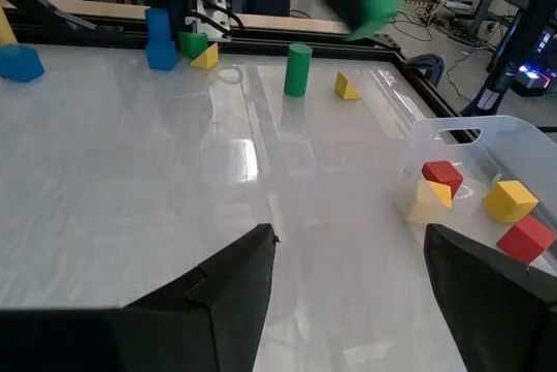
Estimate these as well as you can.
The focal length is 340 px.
horizontal and vertical end effector correction for the green cylinder at x=299, y=58 = left by 30 mm; up by 58 mm
fingertip distance (the red block at x=528, y=238) = 252 mm
the yellow block at x=511, y=202 fingertip range = 284 mm
